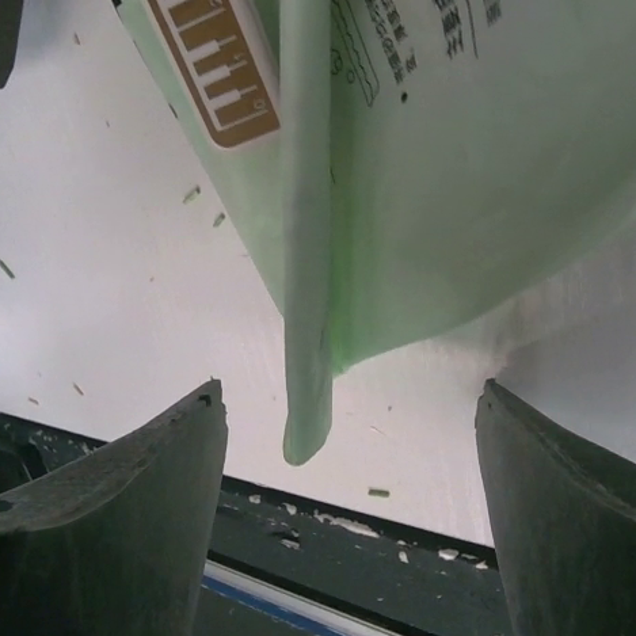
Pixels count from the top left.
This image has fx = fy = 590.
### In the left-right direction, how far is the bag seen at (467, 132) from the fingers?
Right: 2.2 cm

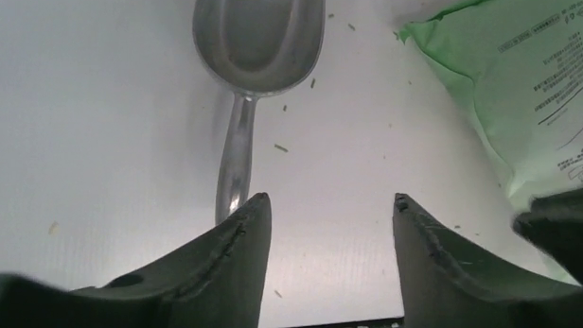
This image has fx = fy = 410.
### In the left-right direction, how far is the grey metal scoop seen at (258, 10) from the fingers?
Left: 5.2 cm

